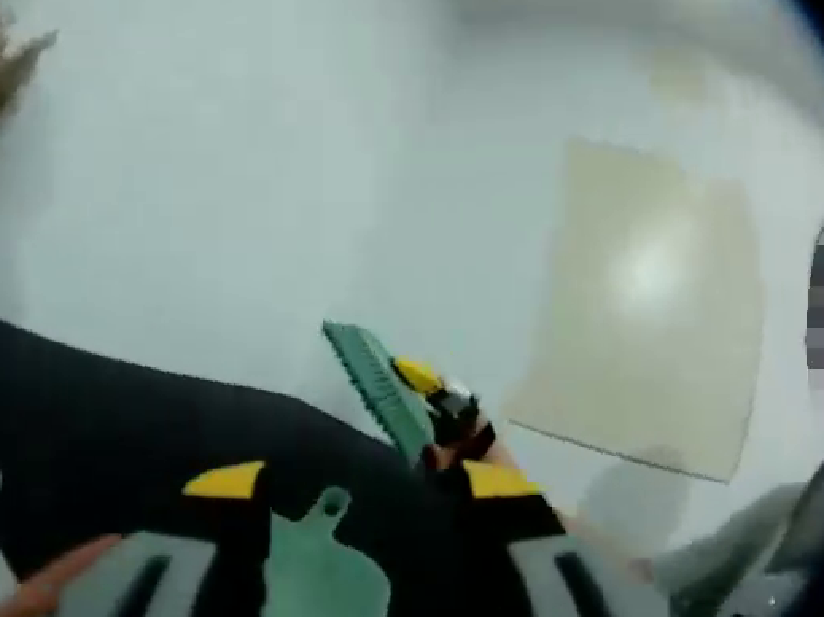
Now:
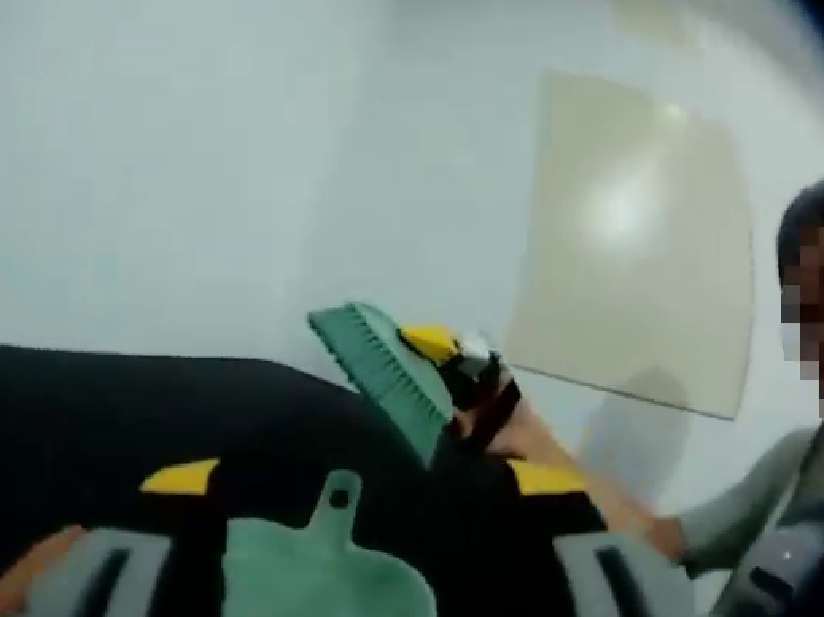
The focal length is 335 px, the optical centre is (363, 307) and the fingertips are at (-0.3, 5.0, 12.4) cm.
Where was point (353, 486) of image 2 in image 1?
[343, 501]
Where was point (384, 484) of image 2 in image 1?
[368, 507]
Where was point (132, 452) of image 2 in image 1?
[162, 466]
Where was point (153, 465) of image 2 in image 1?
[195, 469]
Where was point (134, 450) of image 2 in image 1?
[164, 464]
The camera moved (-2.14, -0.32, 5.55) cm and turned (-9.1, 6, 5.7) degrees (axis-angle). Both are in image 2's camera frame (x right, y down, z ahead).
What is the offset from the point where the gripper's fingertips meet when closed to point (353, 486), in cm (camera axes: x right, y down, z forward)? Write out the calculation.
In image 1: (343, 501)
Lens distortion: too large to triangulate
Estimated depth ≈ 25.8 cm
Right of the camera ≈ -0.9 cm
Down from the camera ≈ 15.4 cm
Offset = (right, down, depth) - fingertips = (-0.9, 15.4, 25.8) - (-0.3, 5.0, 12.4) = (-0.6, 10.4, 13.4) cm
Between the fingers? no
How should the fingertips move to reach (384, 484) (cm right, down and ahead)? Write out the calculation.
In image 1: (368, 507)
Lens distortion: too large to triangulate
Estimated depth ≈ 31.7 cm
Right of the camera ≈ 2.1 cm
Down from the camera ≈ 18.6 cm
Offset = (right, down, depth) - fingertips = (2.1, 18.6, 31.7) - (-0.3, 5.0, 12.4) = (2.4, 13.6, 19.3) cm
Between the fingers? no
